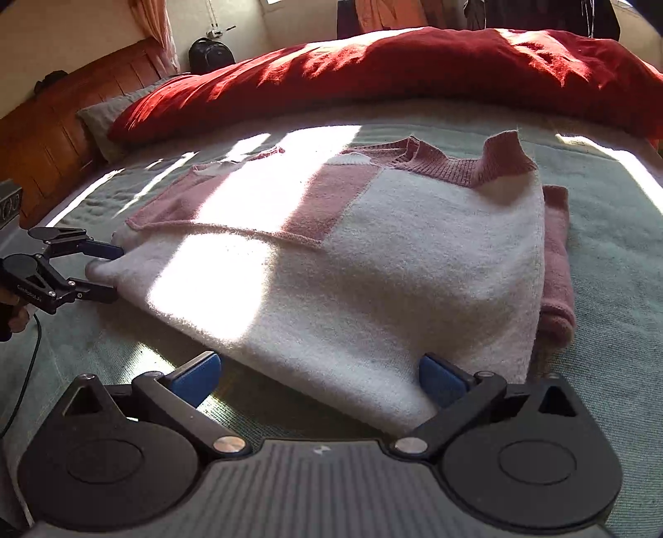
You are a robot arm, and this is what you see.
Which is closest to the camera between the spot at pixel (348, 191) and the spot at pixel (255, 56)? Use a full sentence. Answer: Of the spot at pixel (348, 191) and the spot at pixel (255, 56), the one in front from the camera's view is the spot at pixel (348, 191).
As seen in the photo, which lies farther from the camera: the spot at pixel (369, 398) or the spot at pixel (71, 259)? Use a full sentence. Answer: Checking the spot at pixel (369, 398) against the spot at pixel (71, 259), the farther from the camera turns out to be the spot at pixel (71, 259).
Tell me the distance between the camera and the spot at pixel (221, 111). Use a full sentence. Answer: The spot at pixel (221, 111) sits 0.666 m from the camera.
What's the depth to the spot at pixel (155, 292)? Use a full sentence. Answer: The picture puts the spot at pixel (155, 292) at a depth of 0.217 m.
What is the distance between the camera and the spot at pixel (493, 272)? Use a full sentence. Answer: The spot at pixel (493, 272) appears at a camera distance of 0.148 m.
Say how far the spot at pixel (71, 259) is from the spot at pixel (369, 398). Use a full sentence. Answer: The real-world distance between the spot at pixel (71, 259) and the spot at pixel (369, 398) is approximately 0.532 m.
